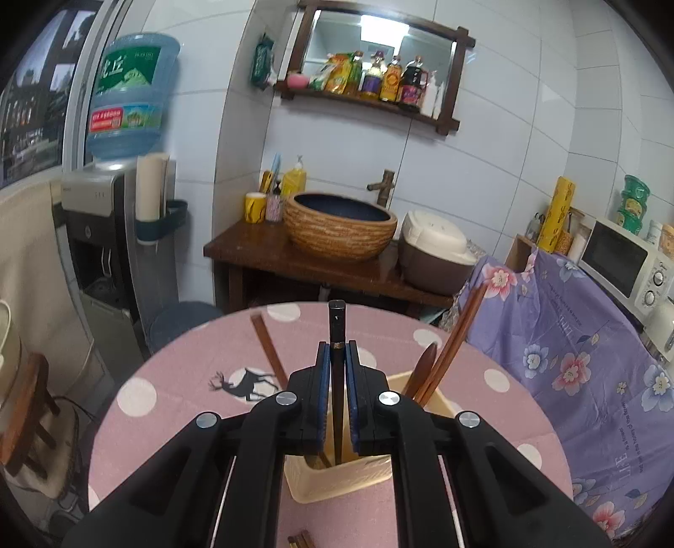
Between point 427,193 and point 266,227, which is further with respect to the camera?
point 427,193

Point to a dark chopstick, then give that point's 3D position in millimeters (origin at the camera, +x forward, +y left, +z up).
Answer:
[337,333], at (120, 0, -24)

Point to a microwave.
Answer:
(628,265)

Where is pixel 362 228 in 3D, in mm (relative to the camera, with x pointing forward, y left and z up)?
(708, -68, 151)

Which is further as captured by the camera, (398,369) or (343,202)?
(343,202)

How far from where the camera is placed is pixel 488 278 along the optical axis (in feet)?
2.412

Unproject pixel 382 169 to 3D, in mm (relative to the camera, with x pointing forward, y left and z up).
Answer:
(1005, -189, 479)

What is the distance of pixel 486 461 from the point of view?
4.5 cm

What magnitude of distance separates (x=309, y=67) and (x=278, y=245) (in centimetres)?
79.0

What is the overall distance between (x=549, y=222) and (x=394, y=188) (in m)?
0.740

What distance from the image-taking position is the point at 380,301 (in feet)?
2.710

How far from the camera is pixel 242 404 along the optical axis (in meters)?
0.322

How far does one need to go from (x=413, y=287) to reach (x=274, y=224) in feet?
1.878

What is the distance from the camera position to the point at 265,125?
2.979ft

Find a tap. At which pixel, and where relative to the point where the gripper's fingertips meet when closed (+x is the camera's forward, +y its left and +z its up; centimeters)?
(385, 185), offset (82.1, -18.8, 41.5)

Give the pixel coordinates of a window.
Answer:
[34, 97]

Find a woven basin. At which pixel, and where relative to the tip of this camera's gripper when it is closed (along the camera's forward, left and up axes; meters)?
(338, 229), offset (0.572, -0.003, 0.181)

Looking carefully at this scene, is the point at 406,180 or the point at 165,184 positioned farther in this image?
the point at 406,180

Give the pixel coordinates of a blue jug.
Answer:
(130, 93)

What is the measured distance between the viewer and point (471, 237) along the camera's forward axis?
111.5 cm

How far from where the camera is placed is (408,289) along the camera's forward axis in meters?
0.734

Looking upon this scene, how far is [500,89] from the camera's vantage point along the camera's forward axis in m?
0.746

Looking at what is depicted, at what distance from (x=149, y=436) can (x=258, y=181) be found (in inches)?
41.37
